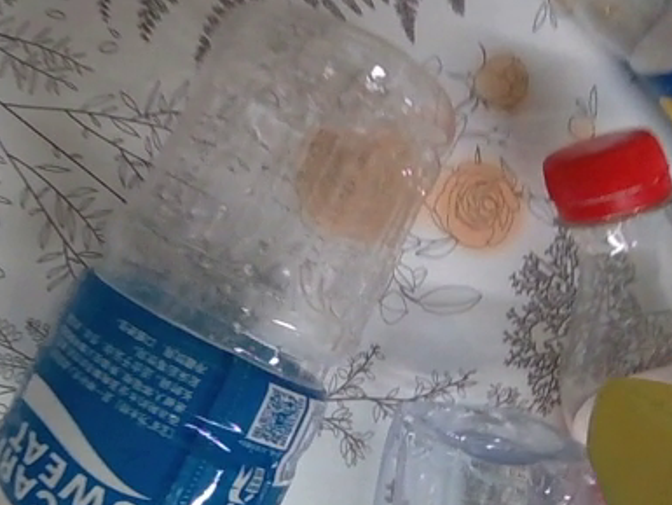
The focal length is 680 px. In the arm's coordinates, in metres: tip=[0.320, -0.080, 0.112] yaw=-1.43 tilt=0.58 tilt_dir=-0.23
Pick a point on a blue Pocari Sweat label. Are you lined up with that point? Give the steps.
Blue Pocari Sweat label: pixel (161, 418)
Spot straight below the gripper: (207, 362)
Offset right in the image ≈ -0.008 m
Offset up in the image ≈ -0.010 m
Image right, in the arm's axes = (cos(yaw), sin(yaw)) = (cos(-1.43), sin(-1.43)) = (0.140, -0.990)
Image up, in the arm's axes = (-sin(yaw), cos(yaw)) = (0.990, 0.140)
Move = offset right × image right + offset up × image up = -0.008 × (0.140, -0.990) + (-0.010) × (0.990, 0.140) = (-0.011, 0.007) m
Target = tip + move = (0.320, -0.080) + (-0.011, 0.007) = (0.309, -0.073) m
Length of the move = √((-0.011)² + 0.007²) = 0.013 m
Lined up (within 0.02 m)? 0.013 < 0.02, so yes
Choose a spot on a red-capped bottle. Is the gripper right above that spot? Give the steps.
Red-capped bottle: pixel (610, 252)
Spot straight below the gripper: (207, 362)
Offset right in the image ≈ 0.118 m
Offset up in the image ≈ 0.017 m
Image right, in the arm's axes = (cos(yaw), sin(yaw)) = (cos(-1.43), sin(-1.43)) = (0.140, -0.990)
Image up, in the arm's axes = (-sin(yaw), cos(yaw)) = (0.990, 0.140)
Move = offset right × image right + offset up × image up = 0.118 × (0.140, -0.990) + 0.017 × (0.990, 0.140) = (0.033, -0.114) m
Target = tip + move = (0.320, -0.080) + (0.033, -0.114) = (0.353, -0.194) m
Length of the move = √(0.033² + (-0.114)²) = 0.119 m
Lined up (within 0.02 m)? 0.119 ≥ 0.02, so no
